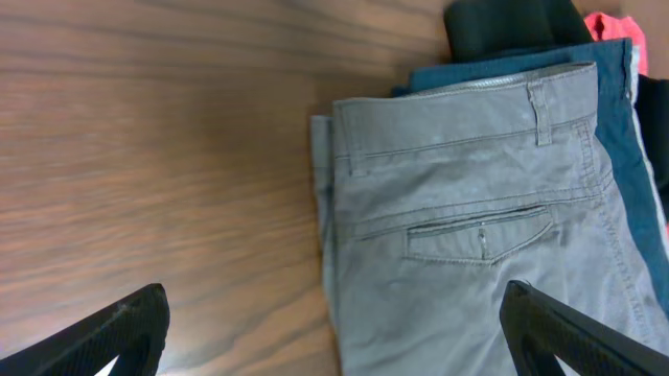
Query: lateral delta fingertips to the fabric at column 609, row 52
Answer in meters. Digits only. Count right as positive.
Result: 0.216
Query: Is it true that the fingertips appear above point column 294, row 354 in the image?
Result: yes
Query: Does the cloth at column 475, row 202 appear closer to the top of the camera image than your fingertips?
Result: yes
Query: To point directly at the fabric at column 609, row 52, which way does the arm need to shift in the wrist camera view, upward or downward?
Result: up
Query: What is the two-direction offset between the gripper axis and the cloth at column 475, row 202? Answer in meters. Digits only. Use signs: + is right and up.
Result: [0.096, -0.033]
